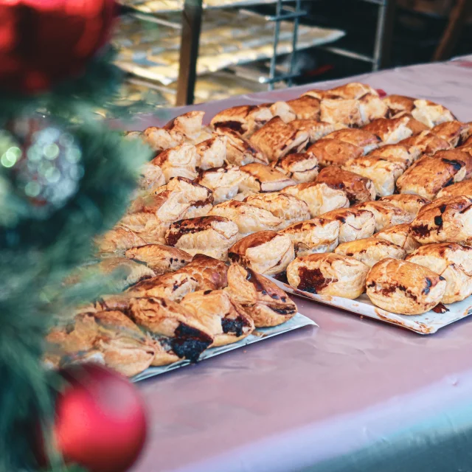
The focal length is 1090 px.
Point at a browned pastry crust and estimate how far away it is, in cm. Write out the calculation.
Position in the image: (328, 275)
Endpoints: (287, 271), (365, 279)
Size in pixels = sqrt((365 - 287)^2 + (279 - 271)^2) = 78 px
Real size: about 11.2 cm
Depth = focal length * real size / size in pixels = 1090 * 11.2 / 78 = 156.5 cm
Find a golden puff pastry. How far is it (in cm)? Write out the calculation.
Position in the image: (172, 325)
Endpoints: (131, 299), (206, 347)
Size in pixels = sqrt((206 - 131)^2 + (347 - 299)^2) = 89 px
Real size: about 10.8 cm
Depth = focal length * real size / size in pixels = 1090 * 10.8 / 89 = 132.3 cm
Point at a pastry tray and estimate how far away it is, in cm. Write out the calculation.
Position in the image: (236, 345)
Endpoints: (131, 379), (311, 320)
Size in pixels = sqrt((311 - 131)^2 + (379 - 320)^2) = 189 px
Real size: about 24.8 cm
Depth = focal length * real size / size in pixels = 1090 * 24.8 / 189 = 143.0 cm
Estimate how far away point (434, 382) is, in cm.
136.8
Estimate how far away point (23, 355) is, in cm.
90.7
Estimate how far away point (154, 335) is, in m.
1.31
